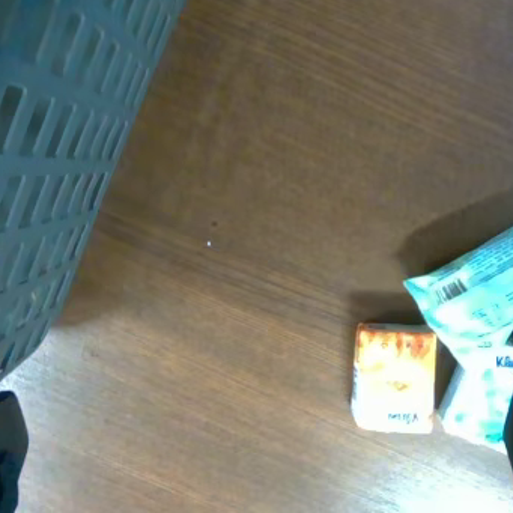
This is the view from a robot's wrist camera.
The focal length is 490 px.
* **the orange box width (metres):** 0.056
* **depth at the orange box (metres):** 0.347
